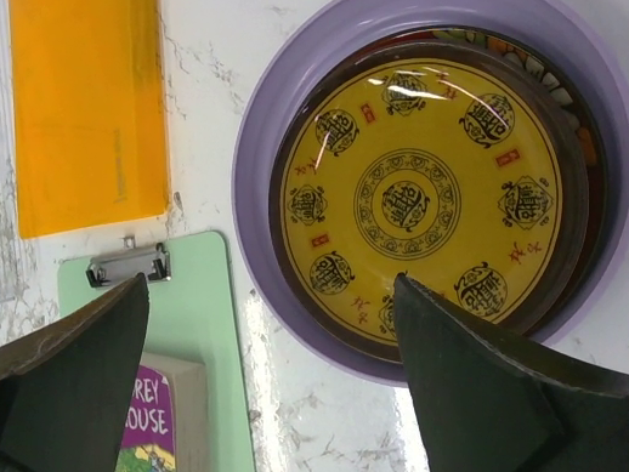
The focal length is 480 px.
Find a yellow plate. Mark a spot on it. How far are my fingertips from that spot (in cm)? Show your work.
Where the fingertips would meet: at (269, 289), depth ≈ 14.9 cm
Yellow plate: at (430, 164), depth ≈ 22.6 cm
Forward = object depth - fingertip depth = 22.6 - 14.9 = 7.7 cm
Right of the fingertips ≈ 7.6 cm
Down from the fingertips ≈ -4.9 cm
Straight-line distance = √(forward² + right² + down²) = √(7.7² + 7.6² + (-4.9)²) = 11.9 cm
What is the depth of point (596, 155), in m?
0.181
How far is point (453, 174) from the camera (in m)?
0.219
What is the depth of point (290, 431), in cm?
29.5
